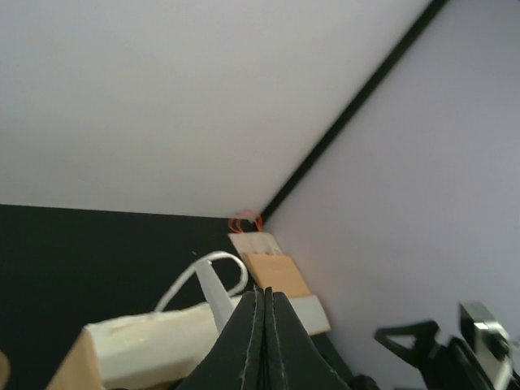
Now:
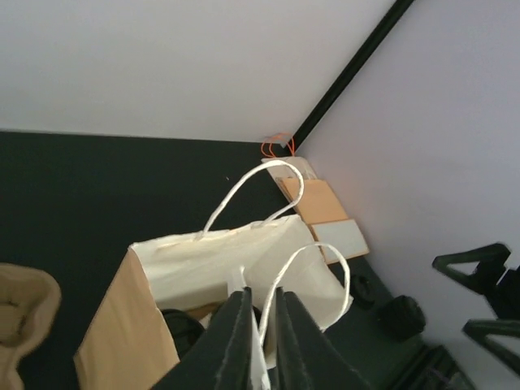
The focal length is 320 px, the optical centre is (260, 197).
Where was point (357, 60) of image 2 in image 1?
[317, 150]
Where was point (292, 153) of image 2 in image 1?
[258, 229]
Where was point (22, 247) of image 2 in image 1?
out of view
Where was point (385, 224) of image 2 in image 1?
[345, 301]
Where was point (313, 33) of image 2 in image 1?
[276, 128]
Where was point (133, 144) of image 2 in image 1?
[105, 218]
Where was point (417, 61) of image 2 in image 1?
[366, 154]
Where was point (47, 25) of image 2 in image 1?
[40, 118]
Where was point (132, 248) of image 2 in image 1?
[87, 328]
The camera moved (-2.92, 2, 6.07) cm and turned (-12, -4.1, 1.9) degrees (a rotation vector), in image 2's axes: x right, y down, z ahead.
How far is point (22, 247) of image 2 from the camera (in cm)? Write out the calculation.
In image 1: out of view, so can't triangulate
Estimated depth ≈ 45.7 cm
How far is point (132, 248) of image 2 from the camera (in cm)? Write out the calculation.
In image 1: (87, 328)
Lens distortion: small
Without the rotation = (87, 328) rotated by (12, 4.1, -1.9) degrees = (128, 257)
Shift in y = 257 − 248 = 9 px, too small to triangulate
Estimated depth ≈ 24.9 cm
